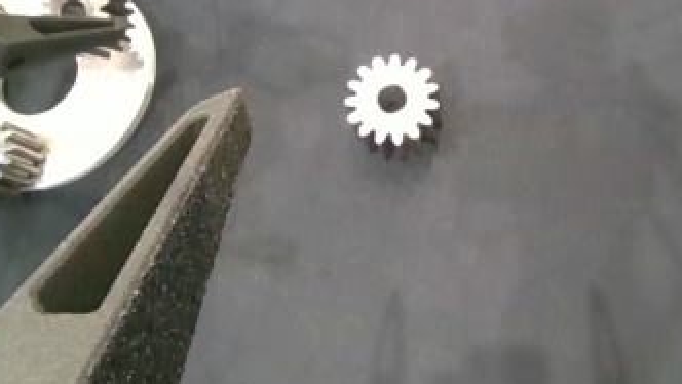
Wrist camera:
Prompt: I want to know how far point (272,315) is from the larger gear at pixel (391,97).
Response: 13 centimeters.

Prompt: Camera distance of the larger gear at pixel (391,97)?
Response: 36 centimeters.

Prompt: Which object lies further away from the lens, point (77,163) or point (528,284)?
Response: Point (77,163).

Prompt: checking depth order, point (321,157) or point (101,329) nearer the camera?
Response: Point (101,329).

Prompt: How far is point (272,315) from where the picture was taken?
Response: 37 centimeters.

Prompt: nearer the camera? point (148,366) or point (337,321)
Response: Point (148,366).

